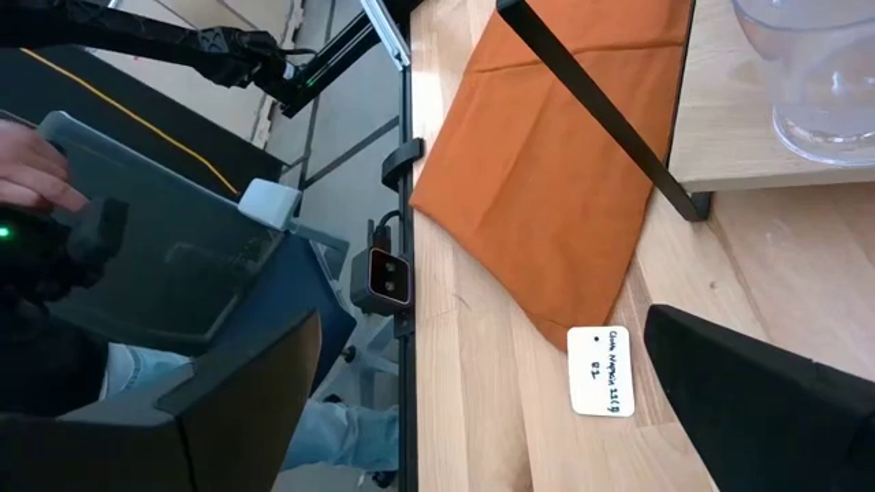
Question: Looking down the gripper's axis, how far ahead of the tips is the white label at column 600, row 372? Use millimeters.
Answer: 114 millimeters

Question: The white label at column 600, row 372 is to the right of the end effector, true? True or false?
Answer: true

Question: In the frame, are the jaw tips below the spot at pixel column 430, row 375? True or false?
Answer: false

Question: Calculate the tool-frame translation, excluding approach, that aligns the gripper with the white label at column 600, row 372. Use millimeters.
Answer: 81 millimeters to the right and 97 millimeters down

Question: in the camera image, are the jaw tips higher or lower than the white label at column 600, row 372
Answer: higher

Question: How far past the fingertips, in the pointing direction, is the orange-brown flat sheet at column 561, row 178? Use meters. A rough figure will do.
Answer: 0.22 meters

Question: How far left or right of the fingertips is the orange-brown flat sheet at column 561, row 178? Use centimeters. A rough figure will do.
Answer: 8 centimeters to the right

